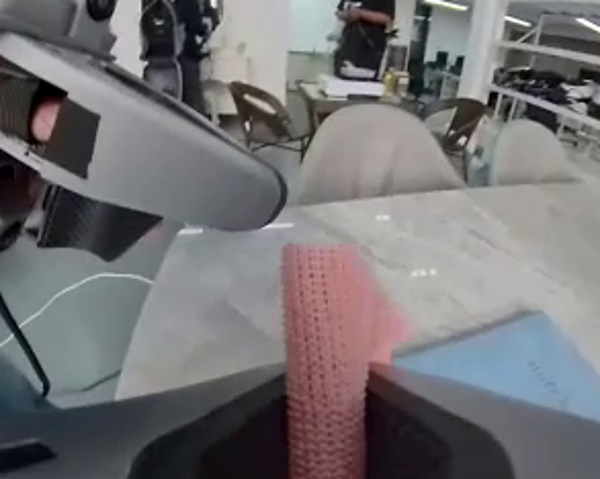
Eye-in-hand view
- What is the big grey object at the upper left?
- It's part of a robot arm.
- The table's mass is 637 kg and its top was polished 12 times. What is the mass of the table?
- 637 kg
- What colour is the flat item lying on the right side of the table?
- Light blue
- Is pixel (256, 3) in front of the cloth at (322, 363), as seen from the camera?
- no
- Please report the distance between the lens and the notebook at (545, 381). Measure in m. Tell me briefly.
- About 0.176 m from the camera.
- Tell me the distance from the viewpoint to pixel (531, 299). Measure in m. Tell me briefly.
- Its depth is about 0.255 m.
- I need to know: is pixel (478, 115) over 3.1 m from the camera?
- no
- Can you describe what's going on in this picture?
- A gripper is holding a piece of textured fabric over a shiny stone-look table, with a grey robot arm reaching in from the side. A flat item lies on the table and there are chairs around it. Further back, a person in dark clothes stands near another table, and shelves line the side of the room.
